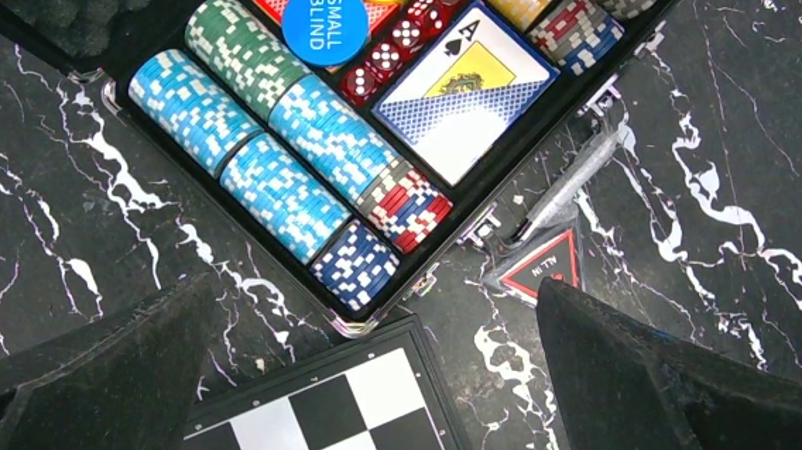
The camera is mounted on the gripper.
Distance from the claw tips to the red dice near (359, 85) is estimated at 19.9 centimetres.
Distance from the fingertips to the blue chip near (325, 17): 21.9 centimetres.
